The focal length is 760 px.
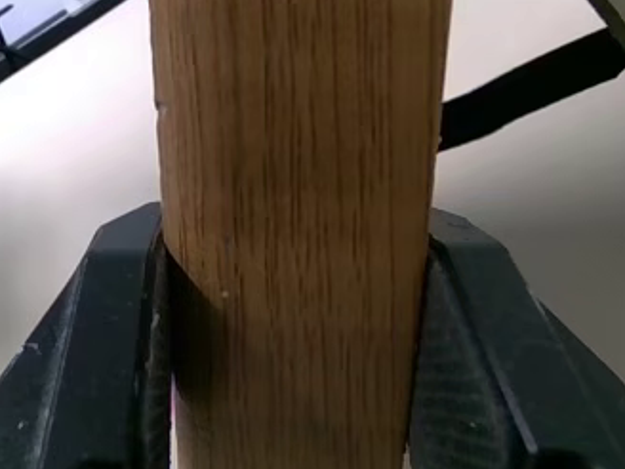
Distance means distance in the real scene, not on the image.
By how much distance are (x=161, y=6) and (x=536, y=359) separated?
46mm

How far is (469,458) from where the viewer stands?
0.229 ft

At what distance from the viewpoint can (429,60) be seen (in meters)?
0.071

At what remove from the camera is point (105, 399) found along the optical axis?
6.2cm

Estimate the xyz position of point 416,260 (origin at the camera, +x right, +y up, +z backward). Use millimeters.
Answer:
(10, -2, -77)

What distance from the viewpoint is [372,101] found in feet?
0.232

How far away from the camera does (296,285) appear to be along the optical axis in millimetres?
77

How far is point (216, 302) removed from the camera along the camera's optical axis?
0.078m

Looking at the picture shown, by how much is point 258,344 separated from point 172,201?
0.017 metres

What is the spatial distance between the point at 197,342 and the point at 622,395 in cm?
4.0

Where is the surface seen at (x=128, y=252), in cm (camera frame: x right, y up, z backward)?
(-1.9, -0.2, -7.6)

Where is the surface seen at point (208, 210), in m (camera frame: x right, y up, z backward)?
(-0.010, 0.002, -0.074)

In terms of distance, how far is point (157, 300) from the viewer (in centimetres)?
7.2

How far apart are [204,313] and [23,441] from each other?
2.4 centimetres

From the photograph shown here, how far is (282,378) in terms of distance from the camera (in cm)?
8.1

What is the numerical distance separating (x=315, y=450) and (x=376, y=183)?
3.2 centimetres

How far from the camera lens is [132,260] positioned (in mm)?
75
